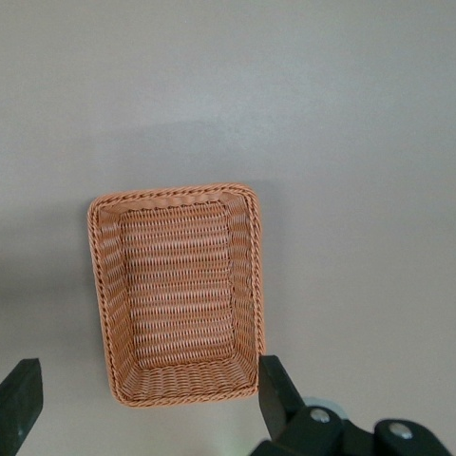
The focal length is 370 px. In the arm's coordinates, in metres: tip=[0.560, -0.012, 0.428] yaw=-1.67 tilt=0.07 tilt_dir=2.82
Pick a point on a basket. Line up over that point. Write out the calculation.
Basket: pixel (177, 291)
Spot straight below the gripper: (169, 220)
Gap right in the picture ≈ 0.011 m
Gap up in the picture ≈ -0.115 m
Picture right, in the arm's axes = (cos(yaw), sin(yaw)) = (cos(-1.67), sin(-1.67)) = (-0.099, -0.995)
Picture up, in the arm's axes = (-sin(yaw), cos(yaw)) = (0.995, -0.099)
Move = gap right × picture right + gap up × picture up = 0.011 × (-0.099, -0.995) + (-0.115) × (0.995, -0.099) = (-0.116, 0.000) m
New position = tip + move = (0.560, -0.012) + (-0.116, 0.000) = (0.444, -0.012) m
Distance to move = √((-0.116)² + 0.000²) = 0.116 m
Lined up already (within 0.02 m)? 0.116 ≥ 0.02, so no
